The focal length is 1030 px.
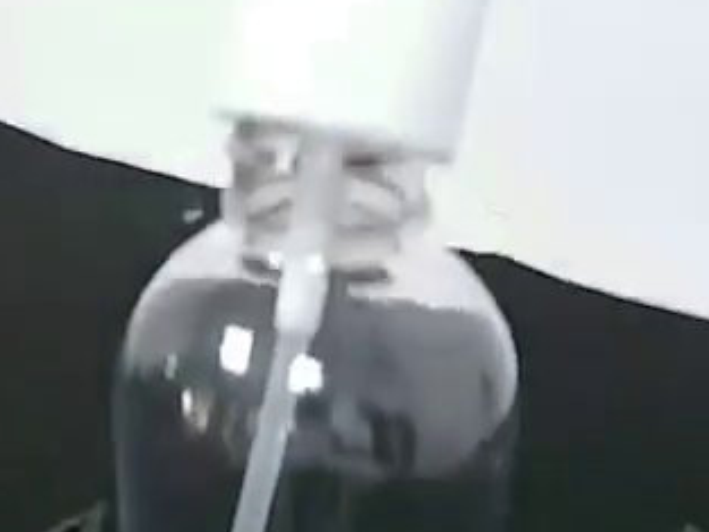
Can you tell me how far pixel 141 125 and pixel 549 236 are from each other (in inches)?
6.56

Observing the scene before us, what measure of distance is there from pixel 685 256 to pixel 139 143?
0.686 ft

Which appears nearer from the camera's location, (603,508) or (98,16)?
(603,508)

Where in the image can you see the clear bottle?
(393,438)

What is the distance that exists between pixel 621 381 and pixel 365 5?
214 millimetres

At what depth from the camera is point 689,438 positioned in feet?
0.84

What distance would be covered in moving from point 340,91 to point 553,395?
0.20m

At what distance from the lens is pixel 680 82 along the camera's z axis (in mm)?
310

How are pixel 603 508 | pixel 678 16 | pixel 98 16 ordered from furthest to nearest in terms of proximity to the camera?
pixel 98 16, pixel 678 16, pixel 603 508

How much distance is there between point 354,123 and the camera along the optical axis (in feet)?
0.27

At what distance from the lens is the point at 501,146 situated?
34.3 centimetres

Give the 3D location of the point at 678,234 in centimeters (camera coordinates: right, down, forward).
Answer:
(9.6, -0.9, 32.7)

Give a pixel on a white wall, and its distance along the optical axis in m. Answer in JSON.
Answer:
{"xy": [696, 55], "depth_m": 0.305}

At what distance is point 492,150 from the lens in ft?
1.13

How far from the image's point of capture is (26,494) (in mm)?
211

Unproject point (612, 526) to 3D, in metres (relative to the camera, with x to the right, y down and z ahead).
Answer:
(0.055, 0.056, 0.225)

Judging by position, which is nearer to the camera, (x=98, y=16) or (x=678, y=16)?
(x=678, y=16)

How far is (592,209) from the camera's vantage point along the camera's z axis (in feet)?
1.10

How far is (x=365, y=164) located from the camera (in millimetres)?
85
